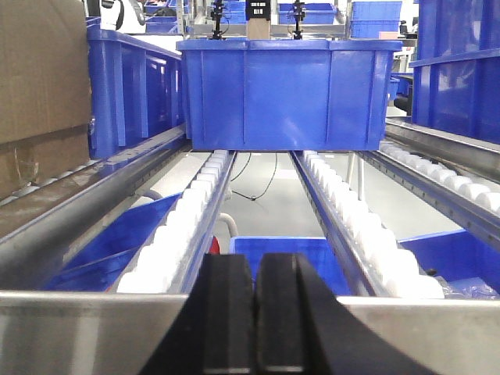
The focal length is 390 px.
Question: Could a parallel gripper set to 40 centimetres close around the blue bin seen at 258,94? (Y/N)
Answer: Y

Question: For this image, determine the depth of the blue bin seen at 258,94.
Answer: The camera is 0.623 metres from the blue bin seen at 258,94.

